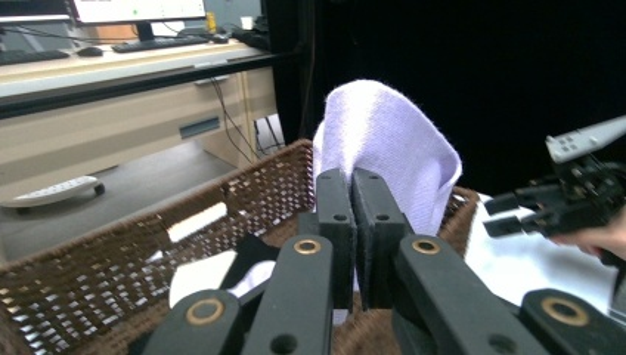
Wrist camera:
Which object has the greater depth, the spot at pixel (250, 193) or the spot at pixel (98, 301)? spot at pixel (250, 193)
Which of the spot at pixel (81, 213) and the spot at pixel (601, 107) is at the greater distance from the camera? spot at pixel (81, 213)
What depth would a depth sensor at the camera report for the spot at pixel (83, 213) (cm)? 164
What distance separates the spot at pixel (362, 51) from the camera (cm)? 153
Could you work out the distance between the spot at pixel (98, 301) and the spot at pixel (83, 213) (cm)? 163
